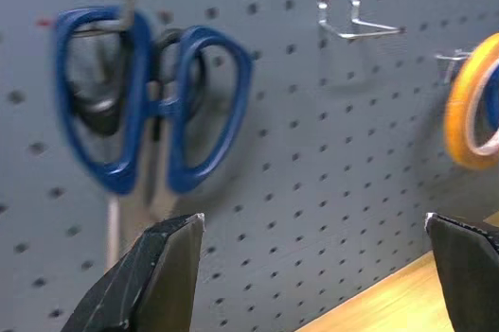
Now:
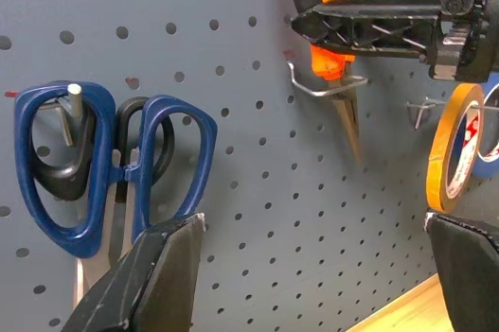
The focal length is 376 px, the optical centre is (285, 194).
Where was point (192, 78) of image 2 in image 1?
[226, 16]
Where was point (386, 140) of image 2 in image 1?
[416, 94]
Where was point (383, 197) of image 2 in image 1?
[408, 154]
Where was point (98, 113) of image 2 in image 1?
[135, 42]
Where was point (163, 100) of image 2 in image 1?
[200, 30]
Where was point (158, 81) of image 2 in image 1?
[190, 18]
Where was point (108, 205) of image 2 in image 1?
[143, 141]
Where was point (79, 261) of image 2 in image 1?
[113, 200]
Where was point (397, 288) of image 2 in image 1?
[417, 249]
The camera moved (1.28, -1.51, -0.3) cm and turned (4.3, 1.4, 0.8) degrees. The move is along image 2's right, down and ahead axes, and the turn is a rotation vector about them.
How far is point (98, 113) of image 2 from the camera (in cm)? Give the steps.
Same point in image 1: (135, 42)
Lens distortion: small
Without the rotation = (135, 42) rotated by (-4.3, -1.4, -0.8) degrees = (127, 75)
Disparity in y = 75 - 113 = -38 px
Pixels from centre = 75 - 194 = -119 px
Depth = (focal length × move down - pixels from centre × move ahead) / disparity = (376 × (-1.51) - (-119) × (-0.3)) / (-38) = (-567.76 - 35.7) / (-38) = -603.46 / (-38) = 15.9 cm
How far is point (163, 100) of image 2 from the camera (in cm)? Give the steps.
Same point in image 1: (200, 30)
Lens distortion: small
Without the rotation = (200, 30) rotated by (-4.3, -1.4, -0.8) degrees = (191, 63)
Disparity in y = 63 - 100 = -37 px
Pixels from centre = 63 - 194 = -131 px
Depth = (focal length × move down - pixels from centre × move ahead) / disparity = (376 × (-1.51) - (-131) × (-0.3)) / (-37) = (-567.76 - 39.3) / (-37) = -607.06 / (-37) = 16.4 cm
